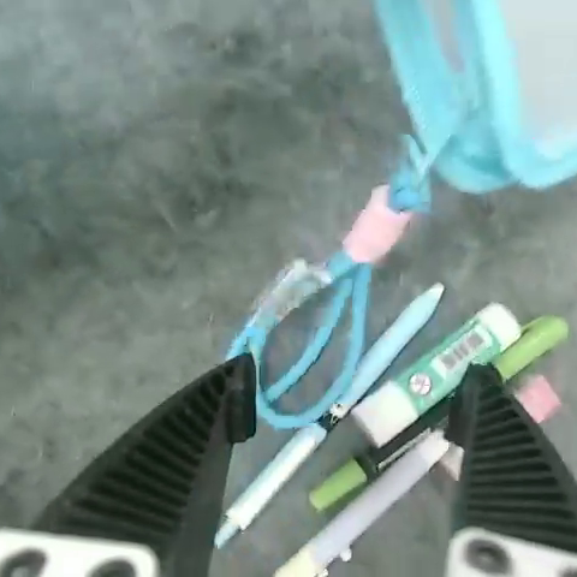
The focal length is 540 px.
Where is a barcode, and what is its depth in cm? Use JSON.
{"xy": [467, 348], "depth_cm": 23.0}
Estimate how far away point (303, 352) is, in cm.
23.5
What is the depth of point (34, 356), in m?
0.215
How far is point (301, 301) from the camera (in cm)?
23.3
